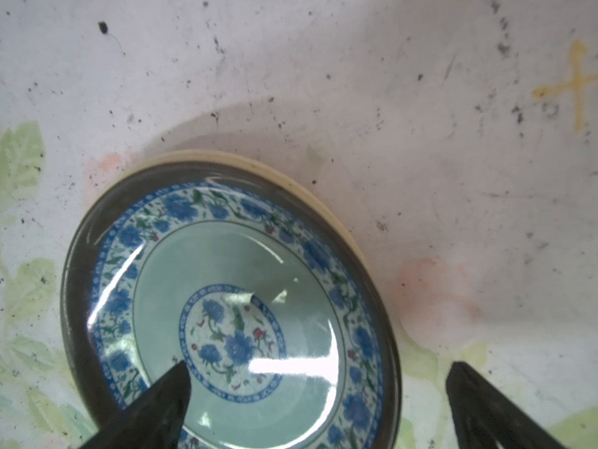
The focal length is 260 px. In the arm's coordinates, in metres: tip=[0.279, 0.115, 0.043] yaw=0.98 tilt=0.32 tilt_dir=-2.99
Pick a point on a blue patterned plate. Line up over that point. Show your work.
Blue patterned plate: at (223, 287)
Going straight down, the gripper lands at: (323, 351)
Error right in the image ≈ -0.045 m
Error up in the image ≈ 0.020 m
Image right, in the arm's axes = (cos(yaw), sin(yaw)) = (cos(0.98), sin(0.98)) = (0.557, 0.830)
Image up, in the arm's axes = (-sin(yaw), cos(yaw)) = (-0.830, 0.557)
Move = error right * image right + error up * image up = -0.045 * (0.557, 0.830) + 0.020 * (-0.830, 0.557) = (-0.042, -0.026) m
Target = tip + move = (0.279, 0.115) + (-0.042, -0.026) = (0.237, 0.089) m
Length of the move = sqrt((-0.042)^2 + (-0.026)^2) = 0.049 m
Lined up to begin with (within 0.02 m)? 0.049 >= 0.02, so no
